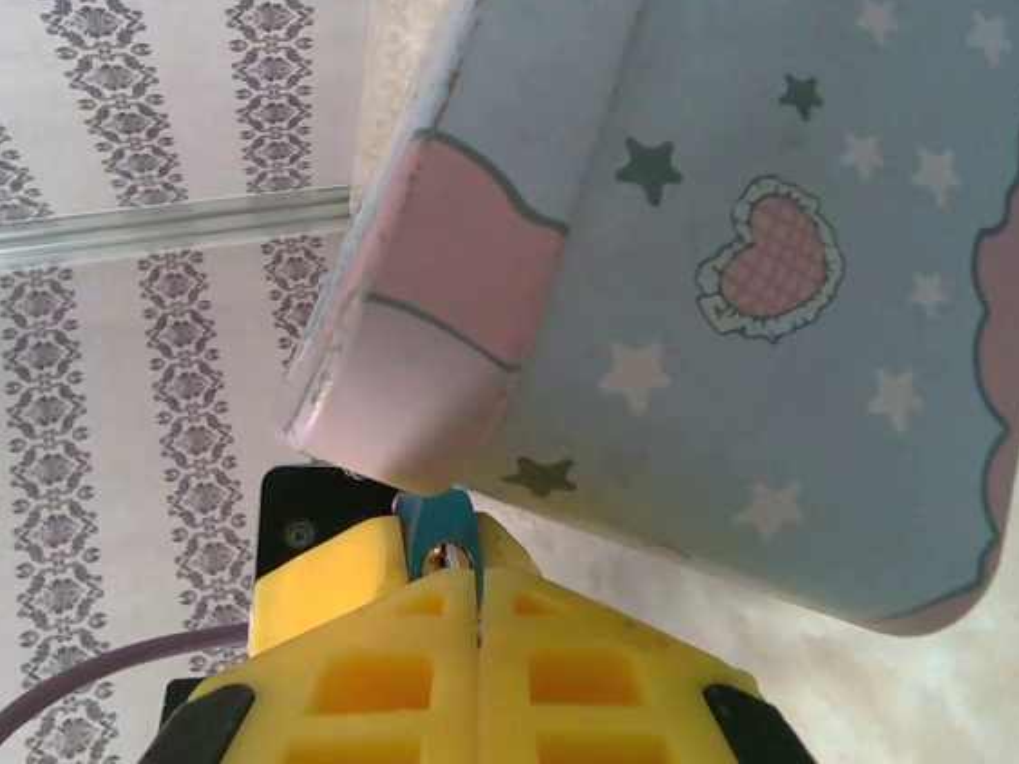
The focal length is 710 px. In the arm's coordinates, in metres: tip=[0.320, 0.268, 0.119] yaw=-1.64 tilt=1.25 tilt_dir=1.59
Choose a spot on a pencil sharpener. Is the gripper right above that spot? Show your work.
Pencil sharpener: at (438, 524)
Where the gripper would land: right of the picture
Offset right in the picture ≈ -0.019 m
Offset up in the picture ≈ -0.003 m
Picture right, in the arm's axes = (cos(yaw), sin(yaw)) = (cos(-1.64), sin(-1.64)) = (-0.069, -0.998)
Picture up, in the arm's axes = (-sin(yaw), cos(yaw)) = (0.998, -0.069)
Move = offset right × picture right + offset up × picture up = -0.019 × (-0.069, -0.998) + (-0.003) × (0.998, -0.069) = (-0.002, 0.019) m
New position = tip + move = (0.320, 0.268) + (-0.002, 0.019) = (0.318, 0.287) m
Distance to move = √((-0.002)² + 0.019²) = 0.019 m
Lined up (within 0.02 m)? 0.019 < 0.02, so yes
